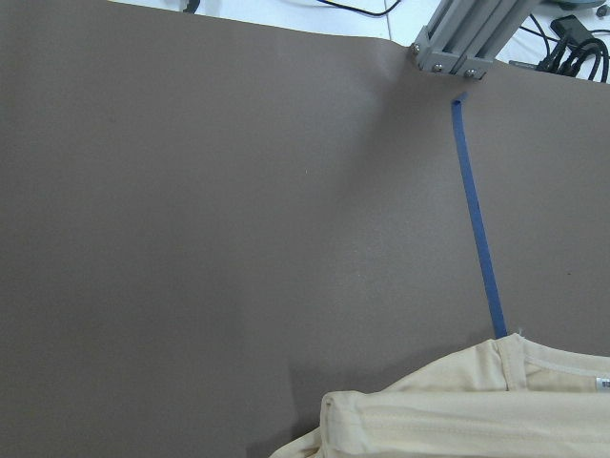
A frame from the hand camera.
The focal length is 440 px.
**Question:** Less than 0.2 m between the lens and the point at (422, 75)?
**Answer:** nope

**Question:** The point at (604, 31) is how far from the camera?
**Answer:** 67.2 cm

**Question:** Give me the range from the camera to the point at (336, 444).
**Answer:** 25.5 cm

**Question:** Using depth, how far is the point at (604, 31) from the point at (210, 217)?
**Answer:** 70.6 cm

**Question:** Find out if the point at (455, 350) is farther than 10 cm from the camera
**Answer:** yep

